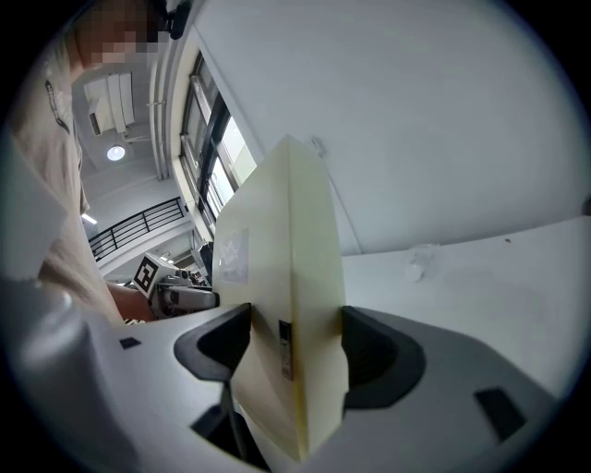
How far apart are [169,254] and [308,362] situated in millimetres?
6836

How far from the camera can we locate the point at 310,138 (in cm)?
52.4

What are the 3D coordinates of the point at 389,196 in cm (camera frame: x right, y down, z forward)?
(32.7, -14.9, 43.4)

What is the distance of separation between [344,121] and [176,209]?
5.371m

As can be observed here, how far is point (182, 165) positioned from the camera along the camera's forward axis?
10.535 feet

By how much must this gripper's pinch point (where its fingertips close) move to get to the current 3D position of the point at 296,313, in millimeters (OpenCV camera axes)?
(7, -14, -39)

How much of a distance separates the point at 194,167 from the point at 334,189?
351.4cm

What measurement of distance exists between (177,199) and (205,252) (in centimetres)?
290.1

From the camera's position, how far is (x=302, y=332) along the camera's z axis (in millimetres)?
67

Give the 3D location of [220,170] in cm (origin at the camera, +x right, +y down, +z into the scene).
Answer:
(-116.0, -101.5, 181.5)

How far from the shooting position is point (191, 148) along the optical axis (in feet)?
8.449

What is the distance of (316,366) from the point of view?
0.220ft

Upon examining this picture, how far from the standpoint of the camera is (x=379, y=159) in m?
0.401

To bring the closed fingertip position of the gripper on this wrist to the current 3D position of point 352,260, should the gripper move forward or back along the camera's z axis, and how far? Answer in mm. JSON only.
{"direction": "forward", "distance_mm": 451}

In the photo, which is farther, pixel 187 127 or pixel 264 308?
pixel 187 127

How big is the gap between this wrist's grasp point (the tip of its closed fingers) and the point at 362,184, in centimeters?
51.9

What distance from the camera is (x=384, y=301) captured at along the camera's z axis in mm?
290

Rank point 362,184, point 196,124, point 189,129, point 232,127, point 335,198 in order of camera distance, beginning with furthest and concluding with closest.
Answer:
point 189,129 > point 196,124 > point 232,127 > point 335,198 > point 362,184

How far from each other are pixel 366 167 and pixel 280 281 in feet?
1.739

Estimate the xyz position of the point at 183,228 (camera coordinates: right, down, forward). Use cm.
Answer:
(-370.4, -30.5, 377.2)

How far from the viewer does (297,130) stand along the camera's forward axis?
543 millimetres

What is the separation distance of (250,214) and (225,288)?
0.249ft

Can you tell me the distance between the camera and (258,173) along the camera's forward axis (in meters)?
0.109

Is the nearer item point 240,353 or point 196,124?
point 240,353

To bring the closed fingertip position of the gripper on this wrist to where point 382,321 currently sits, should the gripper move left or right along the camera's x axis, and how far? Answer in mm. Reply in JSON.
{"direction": "right", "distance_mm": 50}

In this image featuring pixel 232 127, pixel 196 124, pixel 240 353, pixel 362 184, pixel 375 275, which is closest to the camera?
pixel 240 353

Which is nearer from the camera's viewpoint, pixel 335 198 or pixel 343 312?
pixel 343 312
